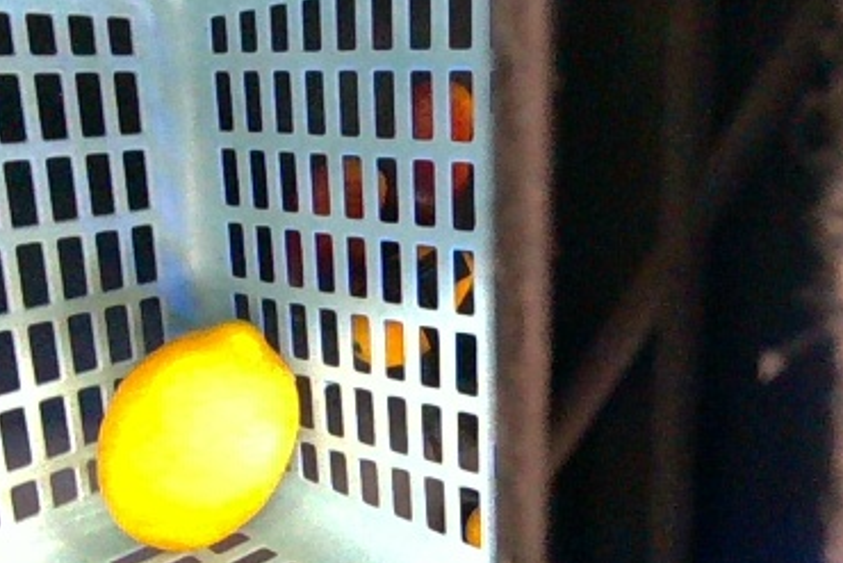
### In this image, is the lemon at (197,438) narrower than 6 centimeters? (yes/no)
No.

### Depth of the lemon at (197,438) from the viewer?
About 0.302 meters.

